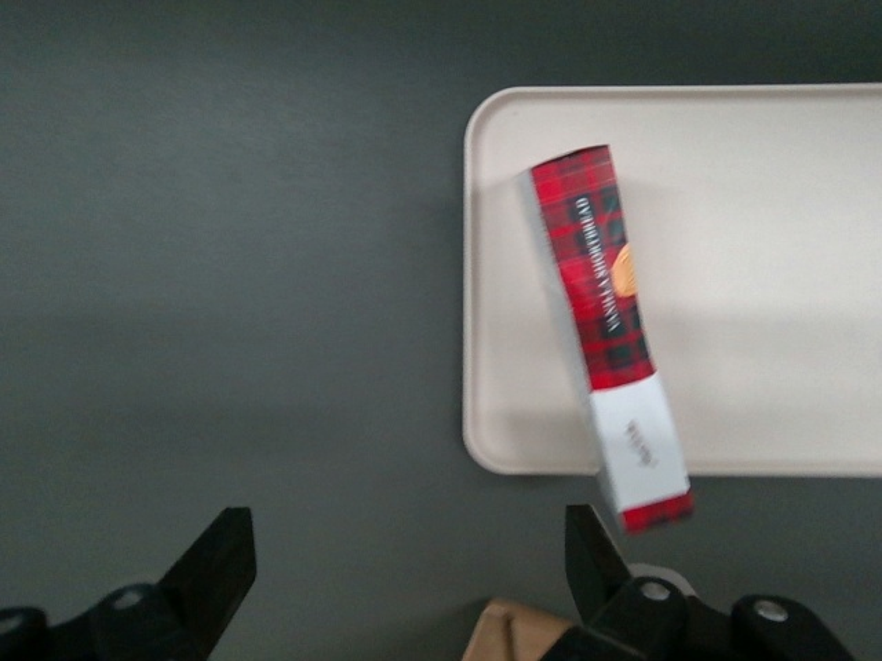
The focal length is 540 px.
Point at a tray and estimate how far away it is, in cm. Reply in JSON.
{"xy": [772, 276], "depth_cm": 36.4}
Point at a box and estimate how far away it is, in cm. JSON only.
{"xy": [607, 305], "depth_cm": 30.3}
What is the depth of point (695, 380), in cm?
38.1
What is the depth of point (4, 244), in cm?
37.7
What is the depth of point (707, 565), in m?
0.41
